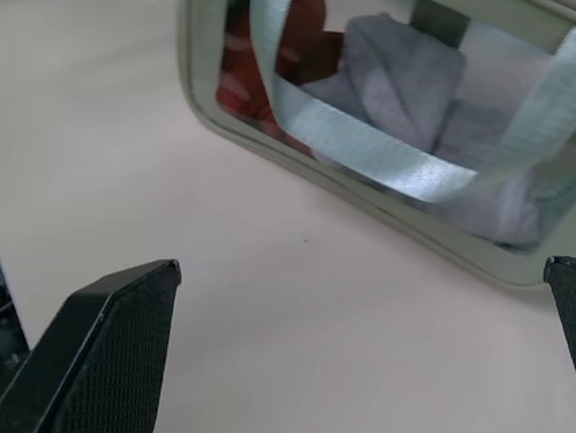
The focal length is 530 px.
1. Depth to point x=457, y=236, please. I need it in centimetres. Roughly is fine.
30
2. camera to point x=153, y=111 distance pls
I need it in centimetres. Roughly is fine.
35
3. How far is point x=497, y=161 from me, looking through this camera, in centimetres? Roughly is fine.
24
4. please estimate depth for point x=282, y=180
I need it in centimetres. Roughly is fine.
33
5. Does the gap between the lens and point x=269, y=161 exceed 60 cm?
No.
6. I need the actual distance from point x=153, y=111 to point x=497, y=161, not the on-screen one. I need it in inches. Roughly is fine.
8
